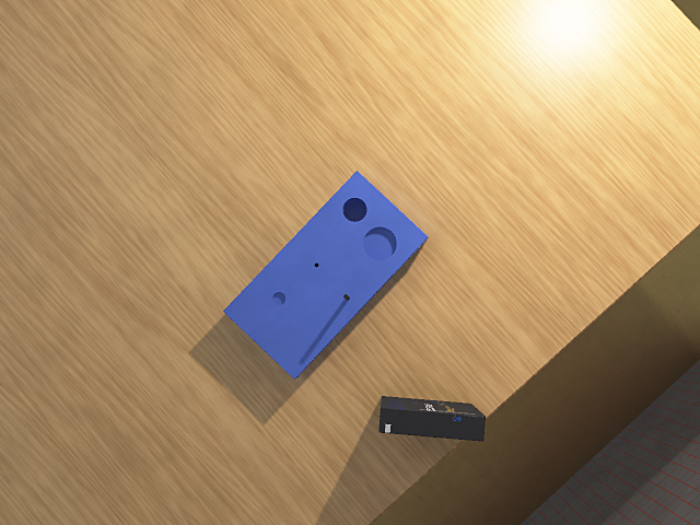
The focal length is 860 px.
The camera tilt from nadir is 5 degrees.
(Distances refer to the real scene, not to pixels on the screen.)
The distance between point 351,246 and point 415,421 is 0.21m.
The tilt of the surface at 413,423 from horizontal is 0 degrees.
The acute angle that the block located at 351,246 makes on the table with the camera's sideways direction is 47 degrees.
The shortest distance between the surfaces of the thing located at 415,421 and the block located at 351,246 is 0.08m.
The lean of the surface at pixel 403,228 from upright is 90 degrees.
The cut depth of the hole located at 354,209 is 0.03m.
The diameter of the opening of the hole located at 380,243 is 0.04m.
